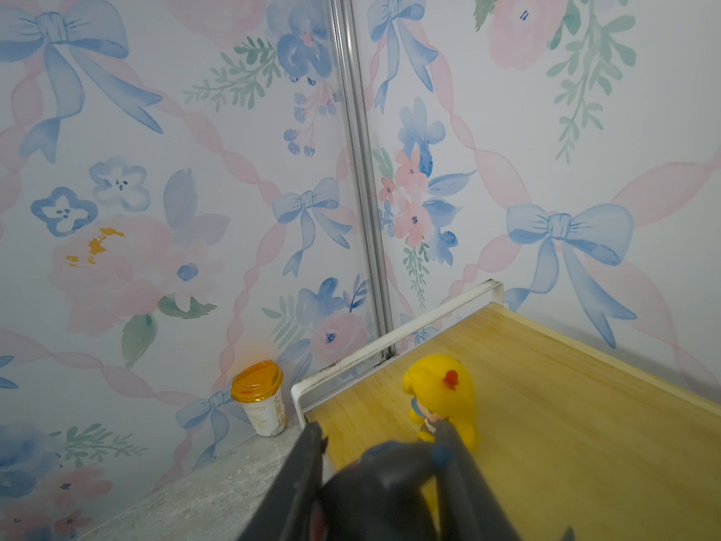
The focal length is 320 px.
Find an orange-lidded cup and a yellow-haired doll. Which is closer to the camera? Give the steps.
Orange-lidded cup: at (256, 383), depth ≈ 59.1 cm
Yellow-haired doll: at (436, 379), depth ≈ 15.7 cm
Compare the depths: 15.7 < 59.1
Closer: yellow-haired doll
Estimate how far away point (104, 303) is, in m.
0.480
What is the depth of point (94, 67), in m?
0.418
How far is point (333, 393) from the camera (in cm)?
23.5
